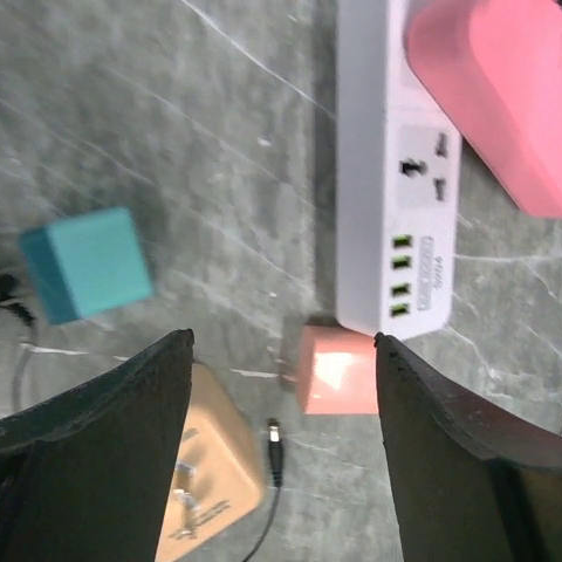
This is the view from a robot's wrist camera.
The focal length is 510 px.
Input: If the pink power strip at <513, 67> and the tan cube adapter swapped places, would the pink power strip at <513, 67> end up farther right in the picture?
Output: no
Input: In standard pixel coordinates, does the tan cube adapter have a smaller x-coordinate than the pink power strip at <513, 67>?
Output: yes
Input: To hold on to the white power strip at <396, 131> for as long as possible while panning, which way should the camera go, right or left?
Output: right
Input: In a Cartesian frame with y pointing up over the image, would subtracting the y of the white power strip at <396, 131> from the y of the tan cube adapter give a negative or positive number?
Output: negative
